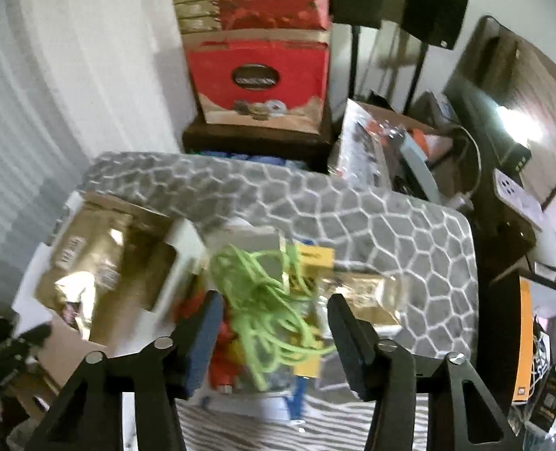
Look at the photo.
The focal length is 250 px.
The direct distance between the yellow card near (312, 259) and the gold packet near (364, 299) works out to 6.5 centimetres.
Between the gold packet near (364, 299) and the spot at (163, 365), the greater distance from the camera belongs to the gold packet near (364, 299).
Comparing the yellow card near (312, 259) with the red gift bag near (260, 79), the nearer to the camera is the yellow card.
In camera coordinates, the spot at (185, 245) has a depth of 18.8 centimetres.
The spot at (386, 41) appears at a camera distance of 67.8 centimetres.
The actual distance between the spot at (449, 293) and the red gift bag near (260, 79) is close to 56.1 centimetres.
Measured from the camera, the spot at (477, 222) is 38.1 centimetres away.
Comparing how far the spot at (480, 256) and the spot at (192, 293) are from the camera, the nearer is the spot at (192, 293).
